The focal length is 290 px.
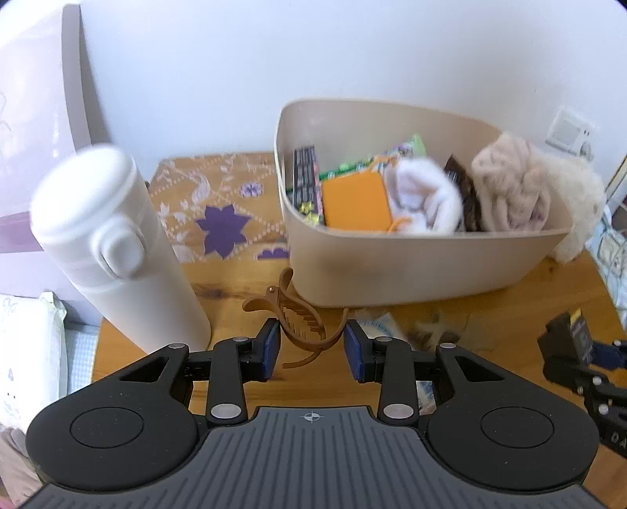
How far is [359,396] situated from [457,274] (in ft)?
0.42

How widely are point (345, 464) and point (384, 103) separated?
0.36 meters

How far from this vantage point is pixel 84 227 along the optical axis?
89mm

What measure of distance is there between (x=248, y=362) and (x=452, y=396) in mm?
67

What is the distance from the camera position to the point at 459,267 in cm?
21.5

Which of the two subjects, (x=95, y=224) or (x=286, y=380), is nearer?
(x=95, y=224)

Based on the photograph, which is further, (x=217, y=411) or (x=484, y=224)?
(x=484, y=224)

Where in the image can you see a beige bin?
[392, 259]

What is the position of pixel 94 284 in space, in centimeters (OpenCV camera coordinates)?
(-11.1, 1.0, 11.2)

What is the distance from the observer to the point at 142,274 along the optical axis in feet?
0.43

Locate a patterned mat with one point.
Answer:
(220,212)

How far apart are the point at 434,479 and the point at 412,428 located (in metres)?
0.02

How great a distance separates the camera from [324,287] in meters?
0.23

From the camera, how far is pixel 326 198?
25.2 cm

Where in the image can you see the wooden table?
[510, 313]

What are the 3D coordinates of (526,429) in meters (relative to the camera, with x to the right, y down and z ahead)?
(0.049, 0.039, 0.046)

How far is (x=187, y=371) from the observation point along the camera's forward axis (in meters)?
0.09

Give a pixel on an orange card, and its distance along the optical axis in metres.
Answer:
[357,200], 0.244 metres

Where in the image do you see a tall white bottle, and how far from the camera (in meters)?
[118, 243], 0.103 meters

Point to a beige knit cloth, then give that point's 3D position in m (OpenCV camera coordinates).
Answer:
[510, 188], at (0.174, -0.068, 0.216)

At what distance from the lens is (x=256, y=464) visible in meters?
0.05

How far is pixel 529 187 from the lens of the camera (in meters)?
0.21

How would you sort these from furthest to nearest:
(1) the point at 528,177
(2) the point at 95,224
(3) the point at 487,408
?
(1) the point at 528,177
(2) the point at 95,224
(3) the point at 487,408
